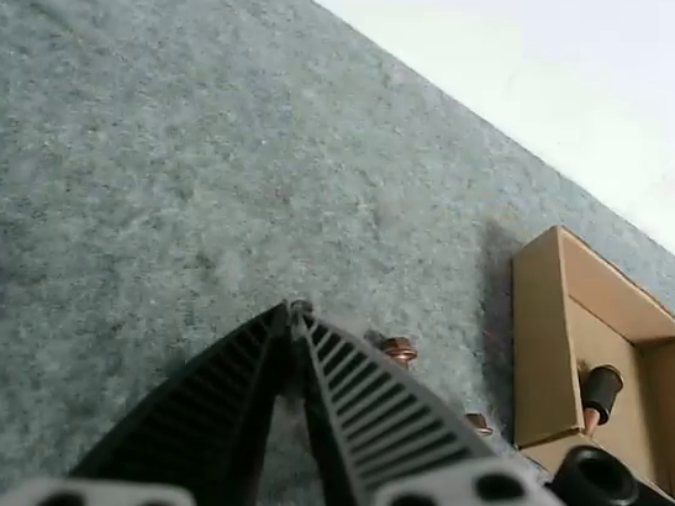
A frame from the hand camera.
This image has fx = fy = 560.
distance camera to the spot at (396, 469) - 7.8 centimeters
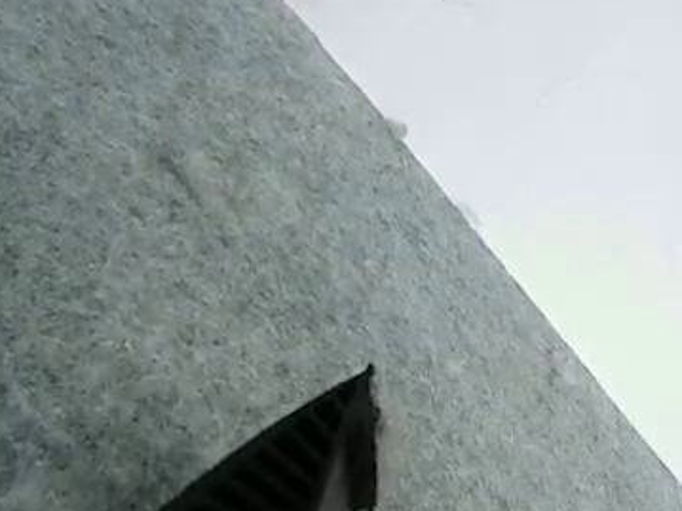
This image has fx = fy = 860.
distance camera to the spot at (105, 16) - 32.8 centimeters
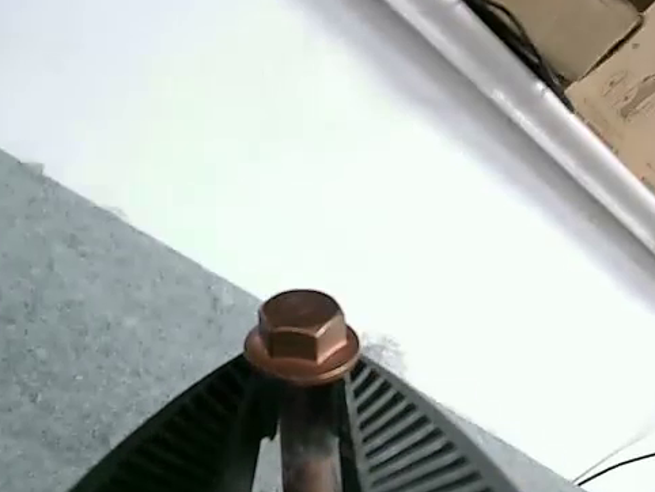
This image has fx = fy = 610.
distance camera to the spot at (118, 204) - 44.8 centimeters
